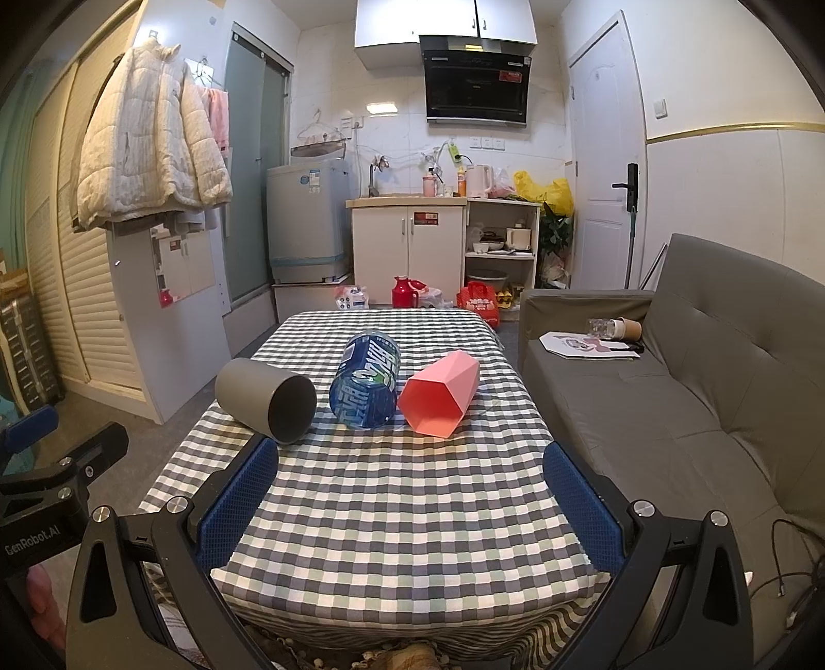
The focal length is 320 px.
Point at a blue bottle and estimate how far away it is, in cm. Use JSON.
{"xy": [362, 391], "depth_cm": 29.4}
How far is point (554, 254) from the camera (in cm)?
203.0
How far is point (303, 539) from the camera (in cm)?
19.3
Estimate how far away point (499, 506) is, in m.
0.223
